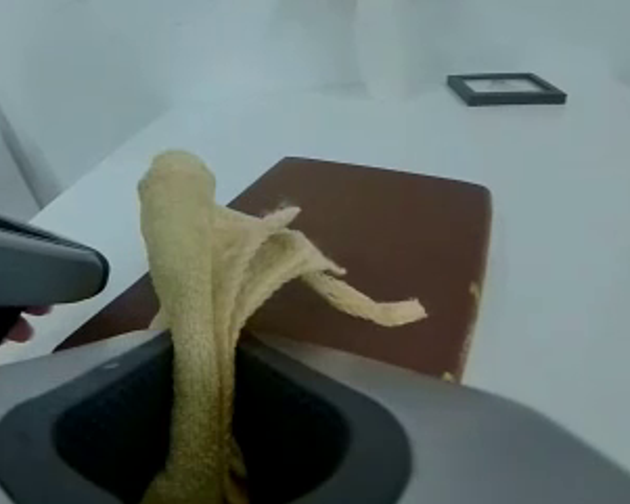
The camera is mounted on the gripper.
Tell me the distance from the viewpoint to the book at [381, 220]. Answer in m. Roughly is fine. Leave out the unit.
0.20

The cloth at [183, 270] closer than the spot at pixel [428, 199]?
yes

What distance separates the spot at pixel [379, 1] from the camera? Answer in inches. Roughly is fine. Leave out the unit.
14

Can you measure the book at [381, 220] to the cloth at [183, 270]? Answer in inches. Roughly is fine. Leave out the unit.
5

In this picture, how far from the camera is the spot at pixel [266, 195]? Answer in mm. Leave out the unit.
222

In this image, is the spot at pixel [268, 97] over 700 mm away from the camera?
no

